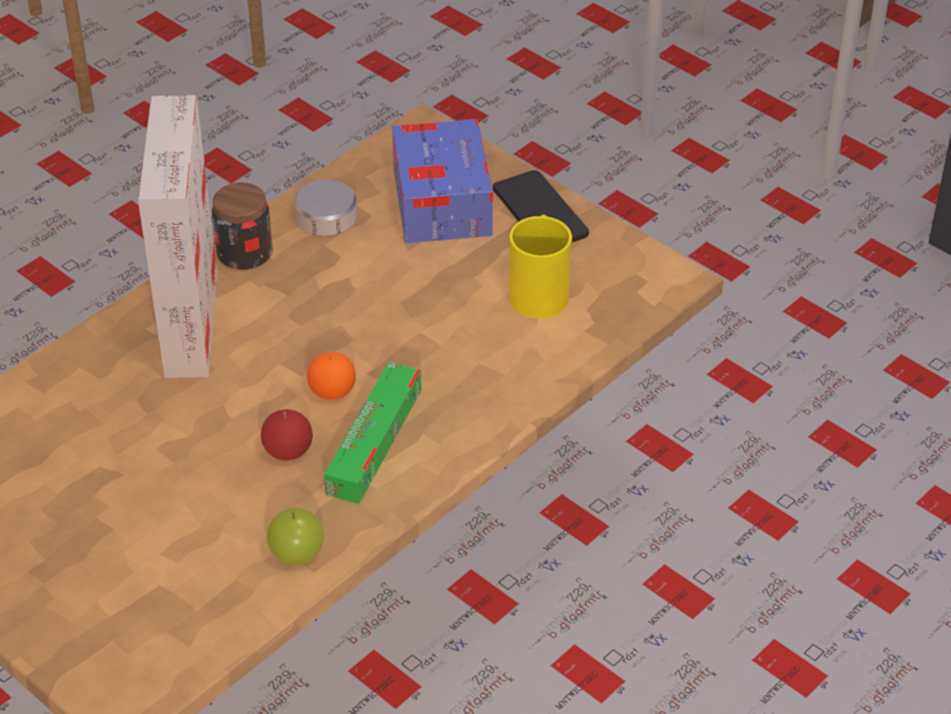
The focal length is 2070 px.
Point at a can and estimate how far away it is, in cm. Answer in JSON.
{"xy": [325, 207], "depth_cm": 278.7}
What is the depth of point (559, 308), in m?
2.685
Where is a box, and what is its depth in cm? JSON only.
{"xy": [372, 432], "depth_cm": 248.7}
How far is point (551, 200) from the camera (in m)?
2.840
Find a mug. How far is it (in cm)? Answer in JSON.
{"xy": [540, 267], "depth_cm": 262.2}
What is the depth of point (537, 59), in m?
4.427
